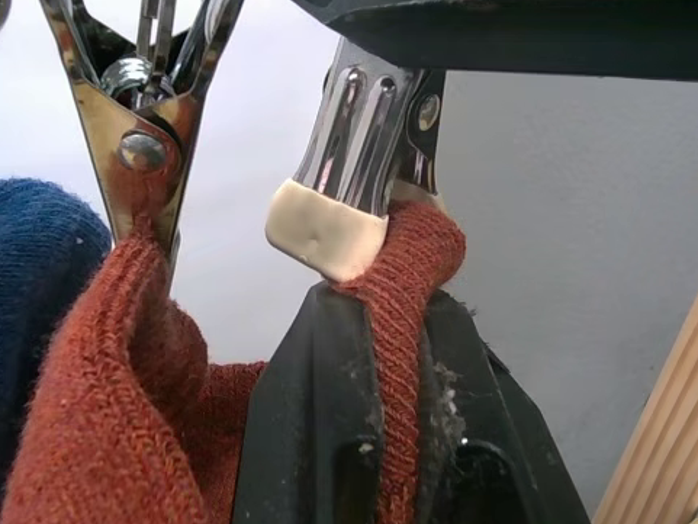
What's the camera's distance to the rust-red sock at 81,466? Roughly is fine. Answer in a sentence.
The rust-red sock at 81,466 has a depth from the camera of 6 cm.

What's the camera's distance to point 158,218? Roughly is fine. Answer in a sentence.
Point 158,218 has a depth from the camera of 11 cm.

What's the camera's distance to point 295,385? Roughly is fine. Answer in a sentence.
Point 295,385 has a depth from the camera of 7 cm.

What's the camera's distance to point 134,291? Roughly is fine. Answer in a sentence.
Point 134,291 has a depth from the camera of 8 cm.

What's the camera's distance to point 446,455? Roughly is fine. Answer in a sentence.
Point 446,455 has a depth from the camera of 6 cm.

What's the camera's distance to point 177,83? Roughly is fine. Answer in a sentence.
Point 177,83 has a depth from the camera of 9 cm.

